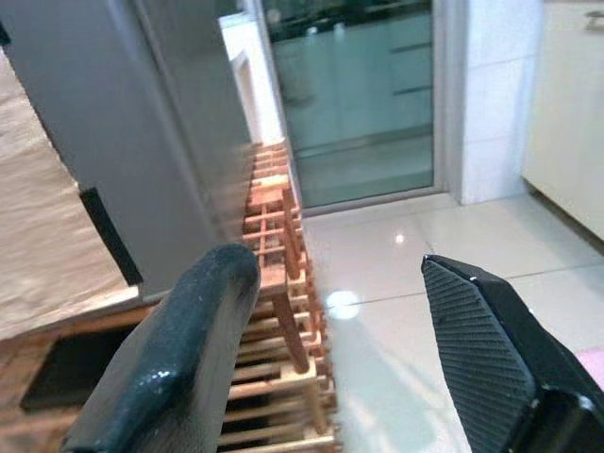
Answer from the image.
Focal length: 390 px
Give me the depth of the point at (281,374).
about 0.55 m
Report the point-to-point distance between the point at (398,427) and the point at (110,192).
about 0.79 m
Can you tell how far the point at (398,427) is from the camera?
about 0.85 m
